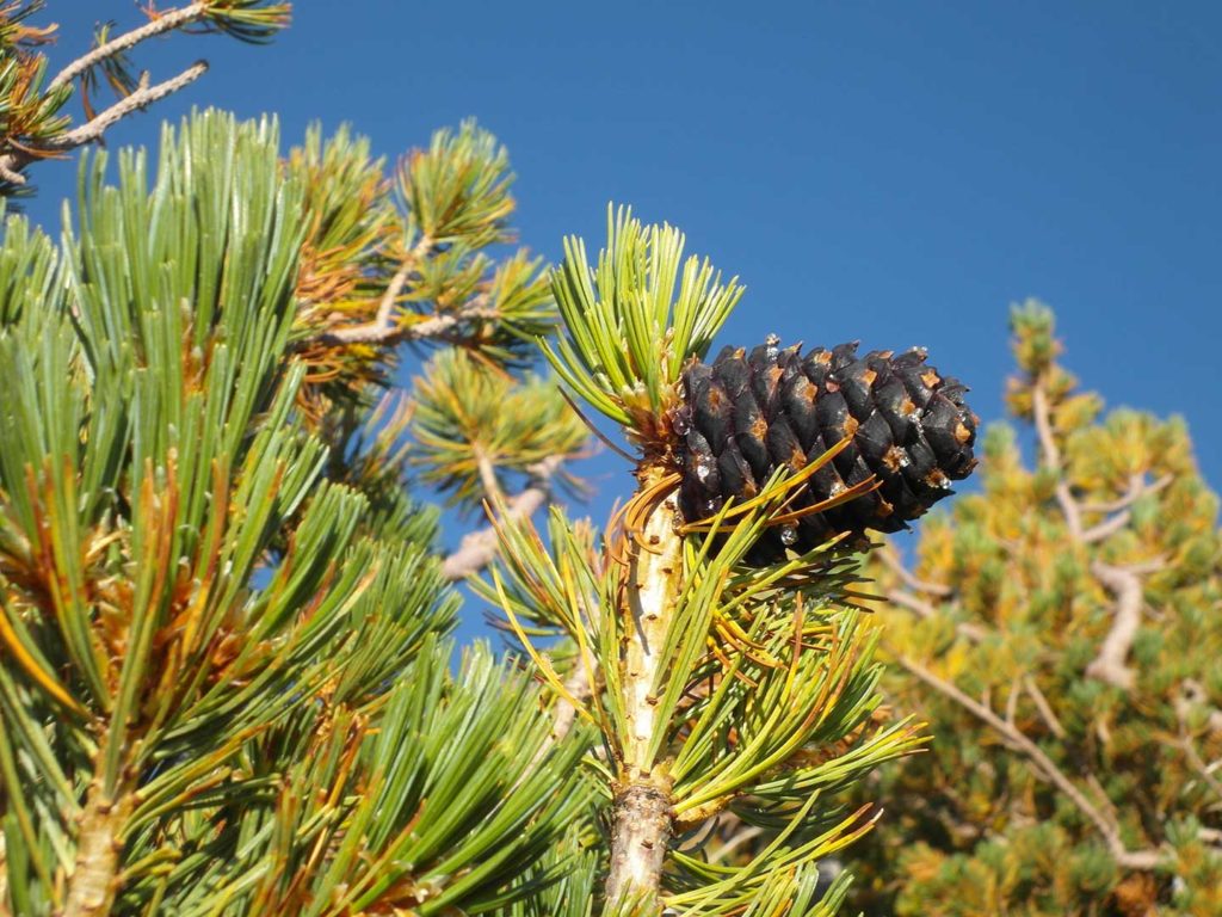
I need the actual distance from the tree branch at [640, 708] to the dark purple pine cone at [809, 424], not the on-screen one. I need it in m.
0.093 metres.
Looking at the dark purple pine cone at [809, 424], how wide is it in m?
0.055 metres.
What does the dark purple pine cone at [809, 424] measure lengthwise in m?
0.082 metres.
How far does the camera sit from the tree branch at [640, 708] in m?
0.537 metres.
